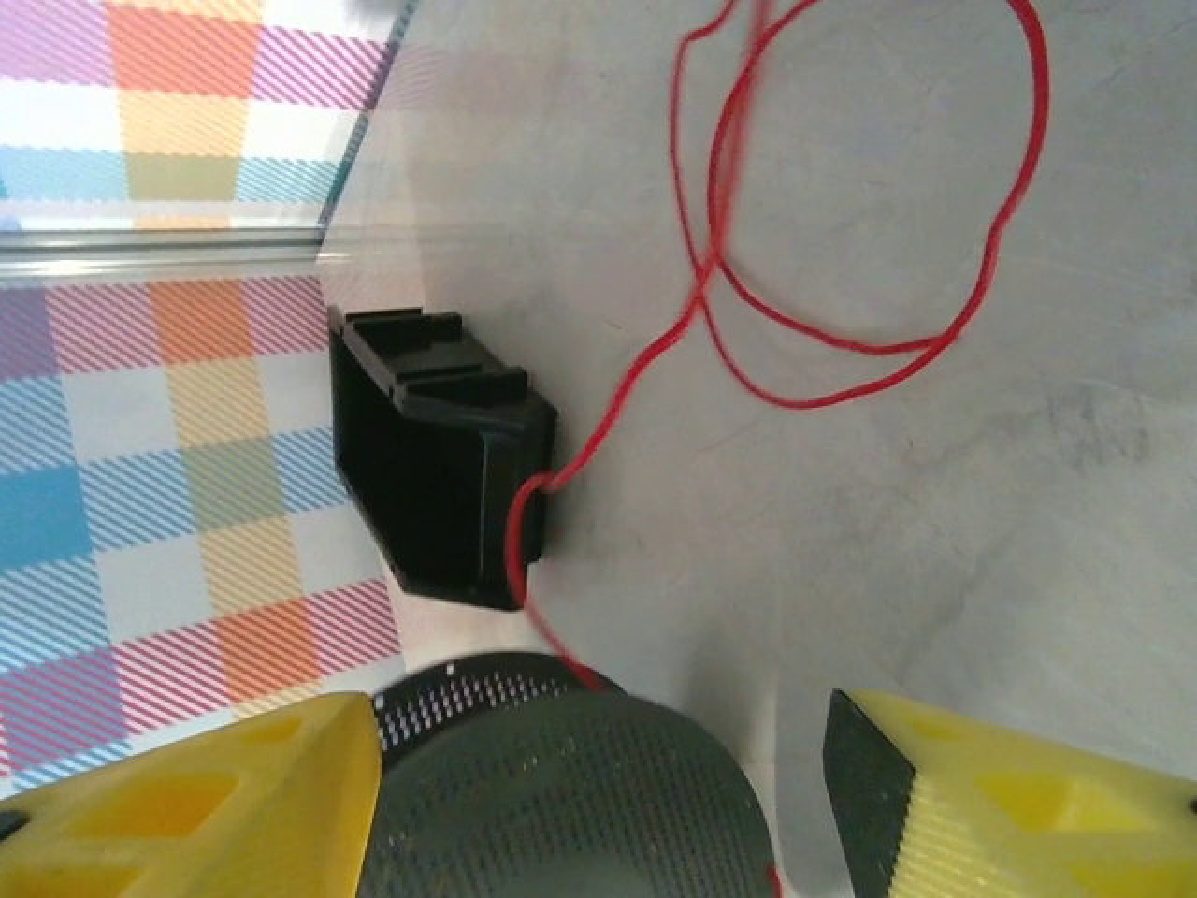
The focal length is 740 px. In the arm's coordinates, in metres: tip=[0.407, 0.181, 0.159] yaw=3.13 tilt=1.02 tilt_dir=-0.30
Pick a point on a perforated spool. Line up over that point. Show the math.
Perforated spool: pixel (588, 794)
Spot straight below the gripper: (1128, 524)
Error right in the image ≈ -0.116 m
Error up in the image ≈ -0.111 m
Image right, in the arm's axes = (cos(yaw), sin(yaw)) = (cos(3.13), sin(3.13)) = (-1.000, 0.012)
Image up, in the arm's axes = (-sin(yaw), cos(yaw)) = (-0.012, -1.000)
Move = error right × image right + error up × image up = -0.116 × (-1.000, 0.012) + (-0.111) × (-0.012, -1.000) = (0.117, 0.110) m
Goal = tip + move = (0.407, 0.181) + (0.117, 0.110) = (0.524, 0.291) m
Distance to move = √(0.117² + 0.110²) = 0.161 m
Lined up before the move (within 0.02 m)? 0.161 ≥ 0.02, so no
